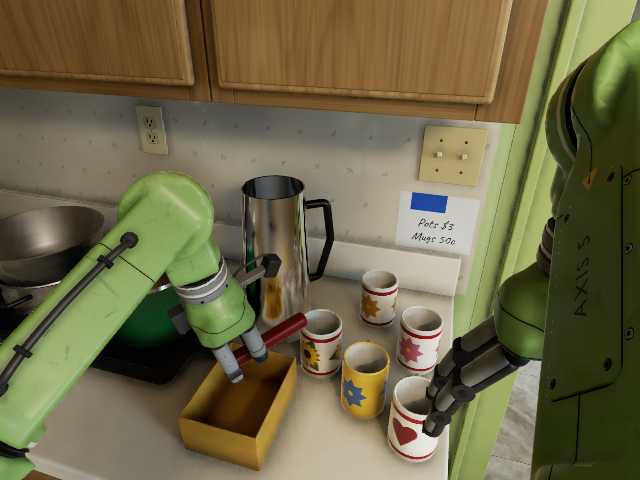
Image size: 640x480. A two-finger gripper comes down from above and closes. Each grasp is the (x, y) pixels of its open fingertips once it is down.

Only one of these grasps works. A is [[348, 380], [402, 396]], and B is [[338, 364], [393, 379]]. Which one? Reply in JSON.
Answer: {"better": "B", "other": "finger_hits_object"}

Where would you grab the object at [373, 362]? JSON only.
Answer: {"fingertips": [[336, 368], [393, 375]]}

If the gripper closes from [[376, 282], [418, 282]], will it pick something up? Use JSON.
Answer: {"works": false, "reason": "finger_hits_object"}

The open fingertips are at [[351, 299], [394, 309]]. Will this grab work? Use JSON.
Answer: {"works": false, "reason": "slips"}

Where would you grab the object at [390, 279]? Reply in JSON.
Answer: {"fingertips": [[356, 289], [401, 294]]}

